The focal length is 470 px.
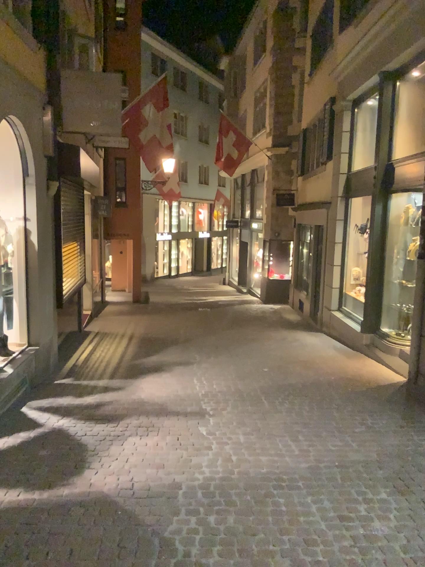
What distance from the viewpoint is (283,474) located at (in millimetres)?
3441

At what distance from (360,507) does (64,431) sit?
8.06ft

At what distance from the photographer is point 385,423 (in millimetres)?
4539

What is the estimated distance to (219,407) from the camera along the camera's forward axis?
486cm

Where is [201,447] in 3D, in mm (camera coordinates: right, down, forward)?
(-83, 1391, 3863)

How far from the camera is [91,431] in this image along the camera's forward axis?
4.09m

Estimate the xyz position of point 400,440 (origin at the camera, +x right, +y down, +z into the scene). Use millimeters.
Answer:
(1648, 1425, 4117)

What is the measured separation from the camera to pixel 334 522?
2838 millimetres

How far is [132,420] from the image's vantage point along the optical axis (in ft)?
14.4

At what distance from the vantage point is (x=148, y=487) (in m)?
3.18

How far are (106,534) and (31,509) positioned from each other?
548 mm

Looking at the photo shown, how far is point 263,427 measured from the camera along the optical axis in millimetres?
4355

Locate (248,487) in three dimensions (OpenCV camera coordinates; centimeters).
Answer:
(25, 143, 322)

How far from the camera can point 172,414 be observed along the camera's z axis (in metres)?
4.61
